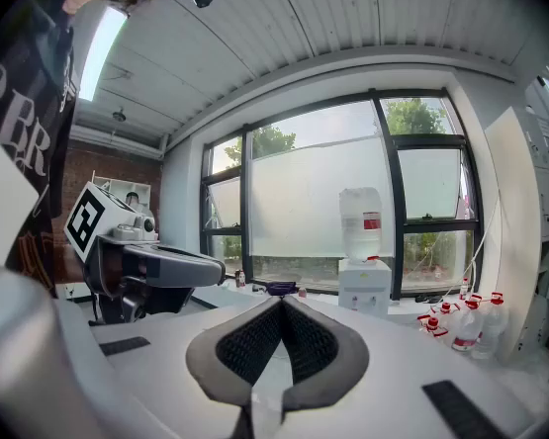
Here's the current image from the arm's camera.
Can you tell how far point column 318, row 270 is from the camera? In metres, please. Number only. 1.533
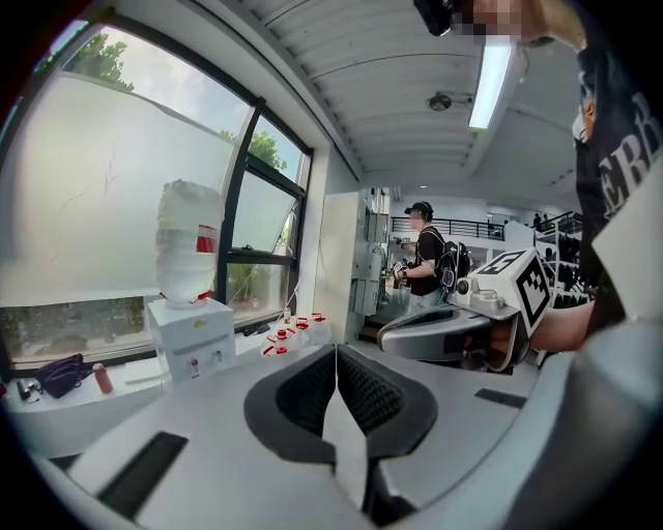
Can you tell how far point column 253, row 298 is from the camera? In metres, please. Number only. 1.530
